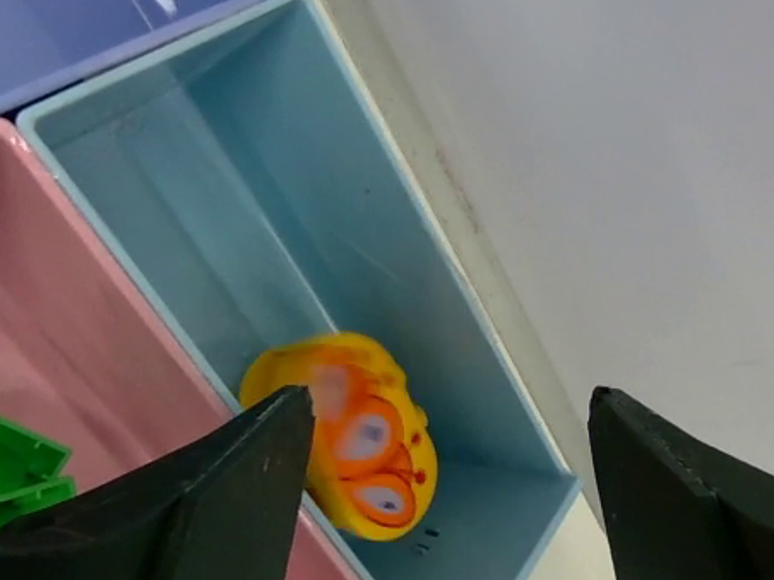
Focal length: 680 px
to line up with the pink tray seen at (28,322), should the gripper go left or right? Answer: Left.
After a forward step of 0.5 inches, would the gripper's fingertips sit beyond the pink tray seen at (28,322)? Answer: No.
